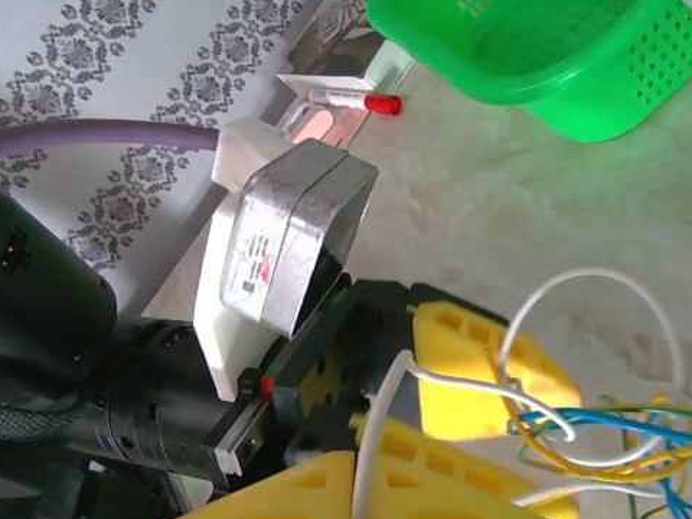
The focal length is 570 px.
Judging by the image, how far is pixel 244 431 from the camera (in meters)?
0.157

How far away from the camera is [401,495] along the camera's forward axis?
74mm

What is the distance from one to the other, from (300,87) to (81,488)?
44.4 cm

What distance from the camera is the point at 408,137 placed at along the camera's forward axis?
1.609 feet

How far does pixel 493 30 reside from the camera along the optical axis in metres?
0.471

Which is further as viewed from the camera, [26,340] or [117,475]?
[117,475]

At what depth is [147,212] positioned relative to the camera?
698mm

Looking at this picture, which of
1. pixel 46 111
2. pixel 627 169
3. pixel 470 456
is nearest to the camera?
pixel 470 456

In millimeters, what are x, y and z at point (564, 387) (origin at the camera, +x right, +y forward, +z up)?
(73, 187, -43)

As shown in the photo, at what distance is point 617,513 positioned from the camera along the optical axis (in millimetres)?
252

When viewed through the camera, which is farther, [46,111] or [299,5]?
[299,5]

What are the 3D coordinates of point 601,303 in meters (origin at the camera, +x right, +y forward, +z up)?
(0.138, 0.304, -0.024)

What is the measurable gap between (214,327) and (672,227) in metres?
0.254

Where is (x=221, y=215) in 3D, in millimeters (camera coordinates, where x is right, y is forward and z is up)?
(-32, 147, 11)

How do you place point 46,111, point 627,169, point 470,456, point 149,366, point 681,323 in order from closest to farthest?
point 470,456
point 149,366
point 681,323
point 627,169
point 46,111

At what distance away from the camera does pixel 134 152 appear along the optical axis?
666 mm

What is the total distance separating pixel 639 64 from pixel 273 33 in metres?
0.505

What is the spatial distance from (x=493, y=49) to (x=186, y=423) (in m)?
0.395

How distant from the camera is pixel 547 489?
0.480ft

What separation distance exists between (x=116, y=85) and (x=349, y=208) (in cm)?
57.6

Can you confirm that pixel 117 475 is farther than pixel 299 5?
No

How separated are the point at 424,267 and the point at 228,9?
44.1 centimetres

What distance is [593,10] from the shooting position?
1.337 ft
